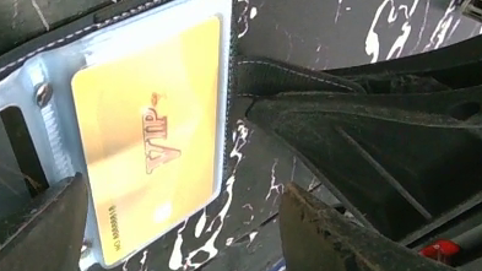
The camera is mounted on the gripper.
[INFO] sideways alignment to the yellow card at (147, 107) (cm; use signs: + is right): -1
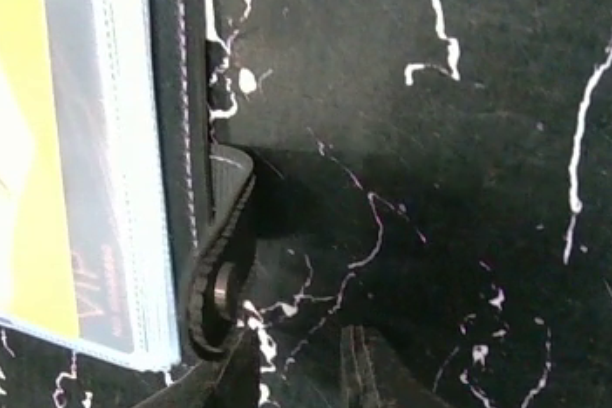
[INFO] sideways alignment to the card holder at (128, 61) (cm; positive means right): -3
